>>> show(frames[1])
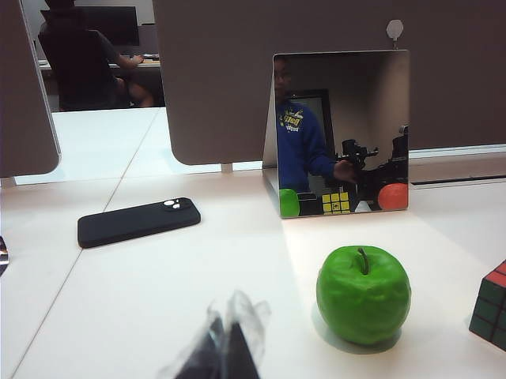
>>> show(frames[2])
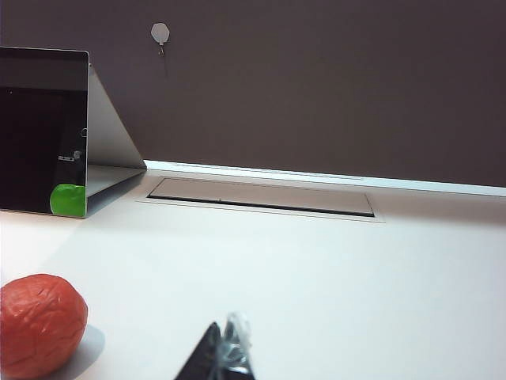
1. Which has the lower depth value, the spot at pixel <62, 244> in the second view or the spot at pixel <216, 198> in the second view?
spot at pixel <62, 244> in the second view
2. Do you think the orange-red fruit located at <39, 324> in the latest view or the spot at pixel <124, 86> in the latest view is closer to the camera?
orange-red fruit located at <39, 324> in the latest view
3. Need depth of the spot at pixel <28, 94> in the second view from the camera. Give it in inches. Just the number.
20.0
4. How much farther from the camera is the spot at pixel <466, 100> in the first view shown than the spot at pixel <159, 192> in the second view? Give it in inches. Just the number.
3.9
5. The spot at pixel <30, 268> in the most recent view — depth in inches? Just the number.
16.1
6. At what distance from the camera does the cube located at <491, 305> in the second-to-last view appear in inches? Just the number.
11.9
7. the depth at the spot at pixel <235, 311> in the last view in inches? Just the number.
14.1
